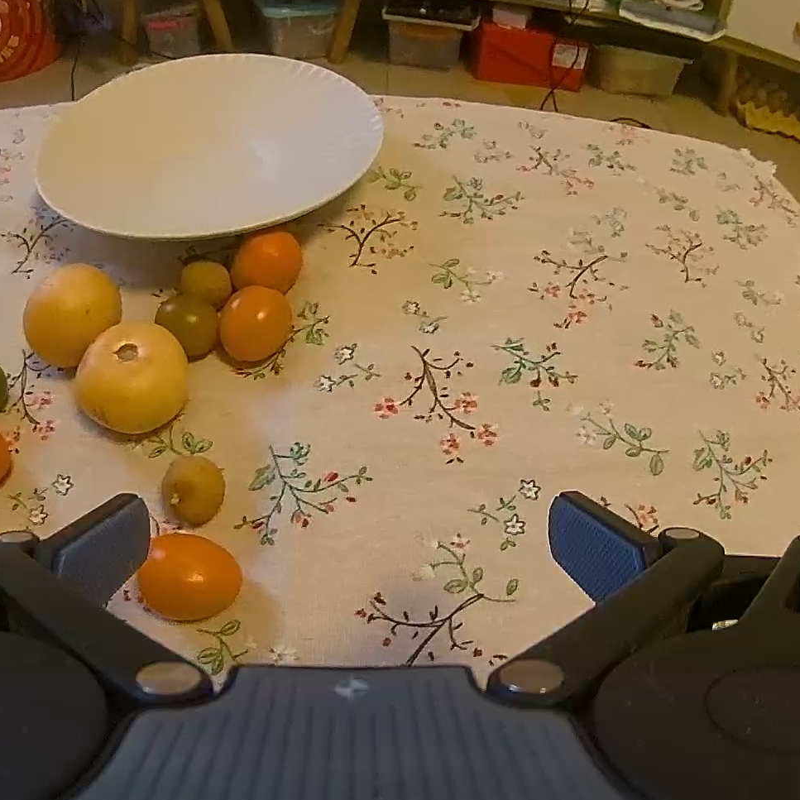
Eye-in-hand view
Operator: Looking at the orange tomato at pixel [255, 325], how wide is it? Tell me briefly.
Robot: I'd put it at 1.3 in.
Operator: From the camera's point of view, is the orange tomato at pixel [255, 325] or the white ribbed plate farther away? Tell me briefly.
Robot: Farther: the white ribbed plate
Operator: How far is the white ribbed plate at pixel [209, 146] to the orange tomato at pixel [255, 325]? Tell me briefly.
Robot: Best guess: 7.0 in.
